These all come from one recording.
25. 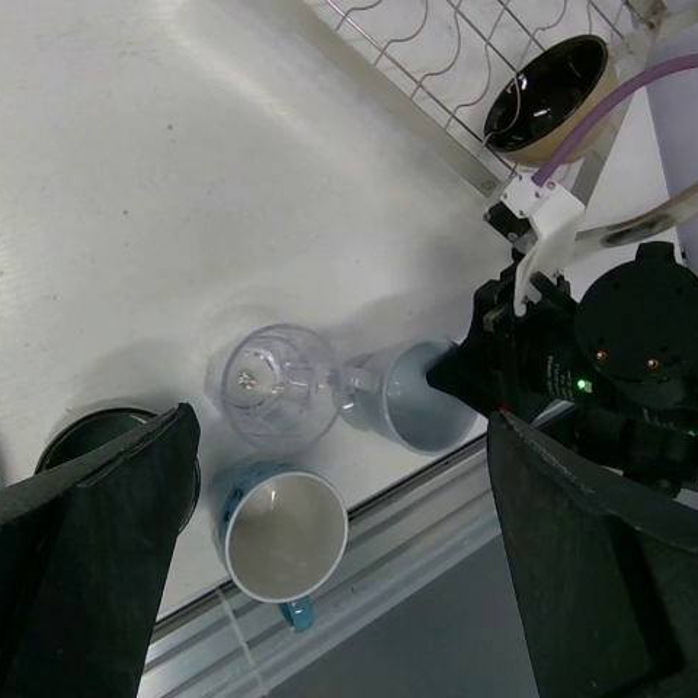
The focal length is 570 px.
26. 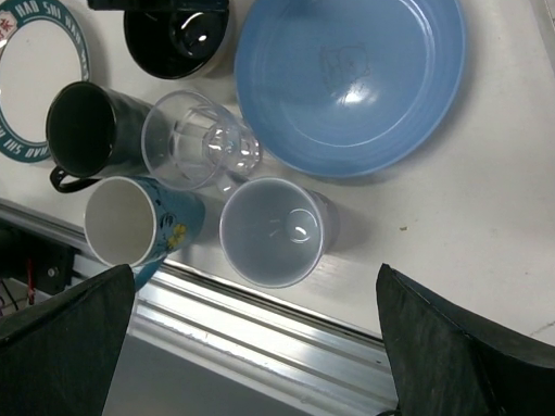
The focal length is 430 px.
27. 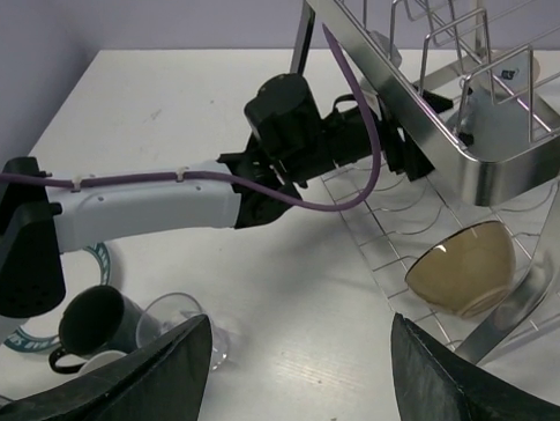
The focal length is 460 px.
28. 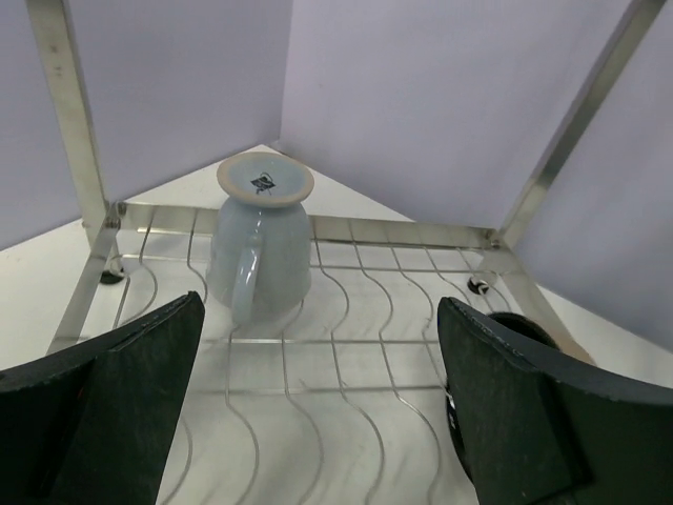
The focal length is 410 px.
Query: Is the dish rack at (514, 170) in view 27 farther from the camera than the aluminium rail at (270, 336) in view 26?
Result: no
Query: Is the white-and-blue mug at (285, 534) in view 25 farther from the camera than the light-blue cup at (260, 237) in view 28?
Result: yes
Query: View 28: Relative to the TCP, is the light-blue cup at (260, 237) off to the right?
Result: no
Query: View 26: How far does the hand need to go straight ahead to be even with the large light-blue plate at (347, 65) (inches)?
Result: about 10.9 inches
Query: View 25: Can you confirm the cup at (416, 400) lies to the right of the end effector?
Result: yes
